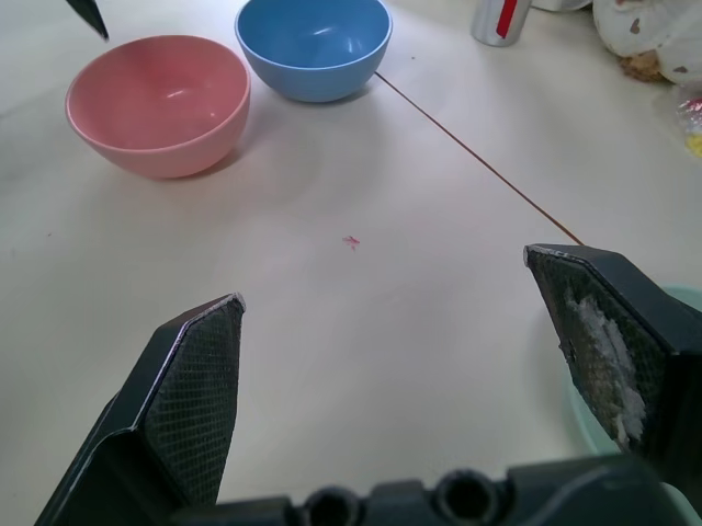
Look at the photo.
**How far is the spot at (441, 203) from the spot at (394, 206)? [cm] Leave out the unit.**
4

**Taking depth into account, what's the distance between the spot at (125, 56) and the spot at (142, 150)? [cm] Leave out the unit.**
11

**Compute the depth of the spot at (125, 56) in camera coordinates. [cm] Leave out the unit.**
34

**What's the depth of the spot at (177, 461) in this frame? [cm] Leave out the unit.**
6

